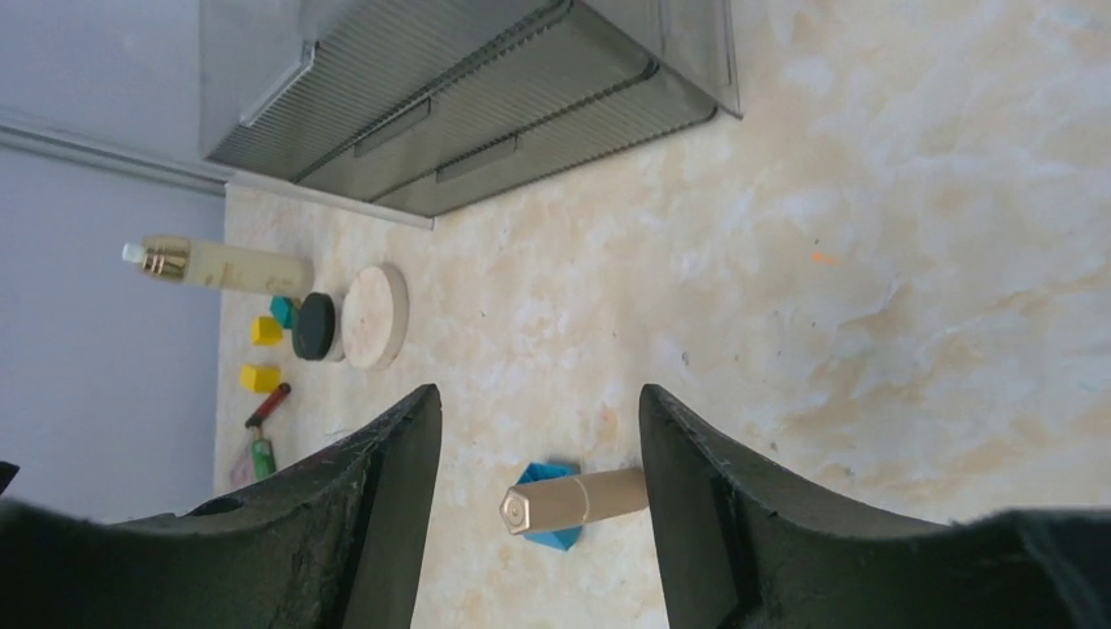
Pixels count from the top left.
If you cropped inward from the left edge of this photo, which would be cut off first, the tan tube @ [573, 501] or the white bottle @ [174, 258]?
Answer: the white bottle
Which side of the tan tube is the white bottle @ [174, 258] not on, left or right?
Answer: right
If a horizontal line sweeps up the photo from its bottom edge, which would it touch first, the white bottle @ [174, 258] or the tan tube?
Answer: the tan tube
